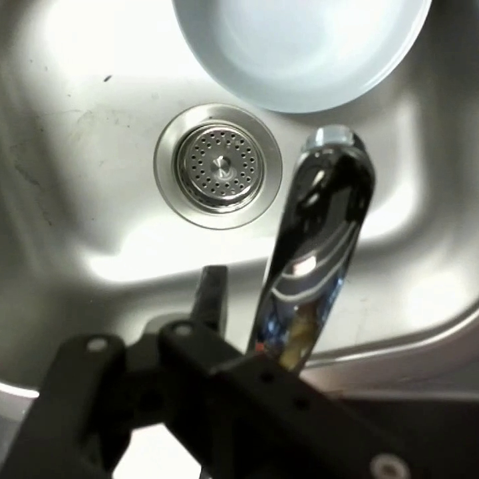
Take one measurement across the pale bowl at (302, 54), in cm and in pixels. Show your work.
True size ≈ 14.9 cm
Edges: (195, 56), (404, 56)
Apparent size = 404 - 195 = 209 px
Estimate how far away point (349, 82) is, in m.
0.373
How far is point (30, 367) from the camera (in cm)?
39.0
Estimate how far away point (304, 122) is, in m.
0.422
